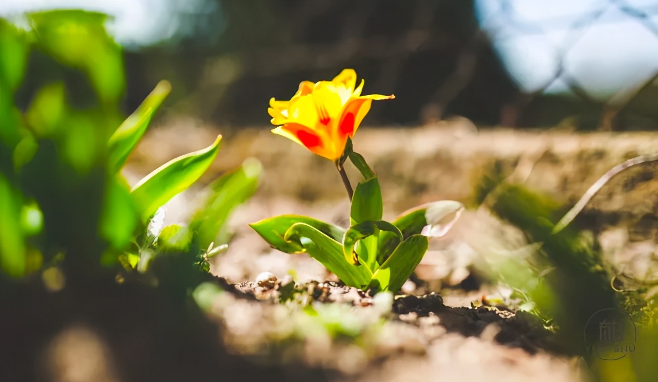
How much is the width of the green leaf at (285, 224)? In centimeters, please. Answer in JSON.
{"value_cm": 3.0}
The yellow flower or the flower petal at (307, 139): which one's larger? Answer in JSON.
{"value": "yellow flower"}
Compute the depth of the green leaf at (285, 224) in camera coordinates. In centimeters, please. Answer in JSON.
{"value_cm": 44.0}
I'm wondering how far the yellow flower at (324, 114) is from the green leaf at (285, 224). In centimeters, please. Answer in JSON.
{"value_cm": 9.4}
